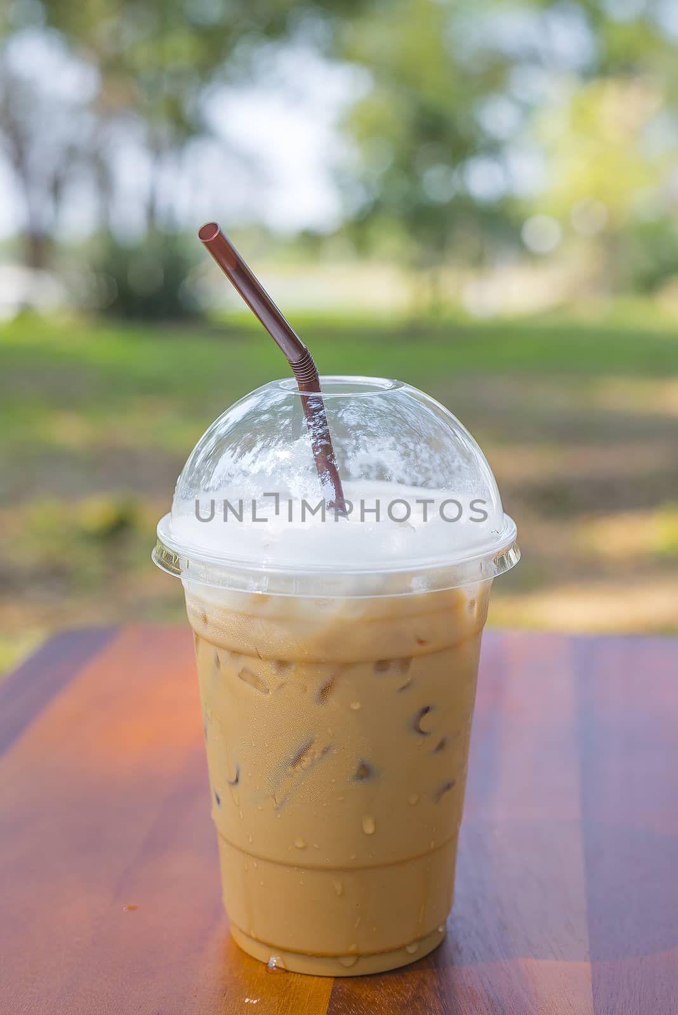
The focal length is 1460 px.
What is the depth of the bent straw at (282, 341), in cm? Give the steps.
Edges: (209, 223), (346, 511)
Actual span ≈ 8.4 cm
Apparent span = √((346 − 209)² + (511 − 223)²) = 319 px
Depth = focal length × actual span / apparent span = 1460 × 8.4 / 319 = 38.4 cm
